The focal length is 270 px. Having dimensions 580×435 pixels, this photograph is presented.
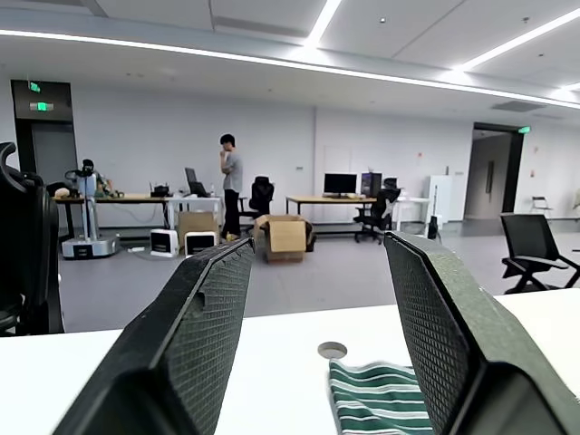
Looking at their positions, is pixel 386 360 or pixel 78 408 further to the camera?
pixel 386 360

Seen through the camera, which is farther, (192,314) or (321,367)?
(321,367)

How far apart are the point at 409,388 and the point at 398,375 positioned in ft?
0.063

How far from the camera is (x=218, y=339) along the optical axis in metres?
0.071

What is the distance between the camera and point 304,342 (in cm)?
45.0

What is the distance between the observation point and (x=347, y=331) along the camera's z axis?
0.487 m

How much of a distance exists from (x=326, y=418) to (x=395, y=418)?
0.075 meters

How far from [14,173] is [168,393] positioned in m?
1.089

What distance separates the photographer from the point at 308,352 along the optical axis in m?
0.424

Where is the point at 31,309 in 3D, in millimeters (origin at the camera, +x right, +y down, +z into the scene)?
(-760, 215, 768)

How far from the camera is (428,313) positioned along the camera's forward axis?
0.067 metres

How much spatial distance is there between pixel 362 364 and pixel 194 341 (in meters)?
0.393

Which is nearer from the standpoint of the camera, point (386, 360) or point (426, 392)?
point (426, 392)

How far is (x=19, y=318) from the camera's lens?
770 millimetres

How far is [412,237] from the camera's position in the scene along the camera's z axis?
8.4 centimetres

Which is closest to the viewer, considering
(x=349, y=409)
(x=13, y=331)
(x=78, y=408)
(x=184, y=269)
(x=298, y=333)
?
(x=78, y=408)

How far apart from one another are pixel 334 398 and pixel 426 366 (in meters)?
0.307

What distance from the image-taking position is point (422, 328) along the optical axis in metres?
0.070

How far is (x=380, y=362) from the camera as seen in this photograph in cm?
37.9

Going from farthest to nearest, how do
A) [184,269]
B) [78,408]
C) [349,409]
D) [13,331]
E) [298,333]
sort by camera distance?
1. [13,331]
2. [298,333]
3. [349,409]
4. [184,269]
5. [78,408]

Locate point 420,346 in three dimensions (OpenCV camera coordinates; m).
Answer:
(0.031, 0.030, 0.072)

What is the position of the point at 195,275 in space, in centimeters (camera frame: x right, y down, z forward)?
(-2.5, 1.0, 6.6)

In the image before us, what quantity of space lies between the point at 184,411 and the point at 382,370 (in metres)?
0.367
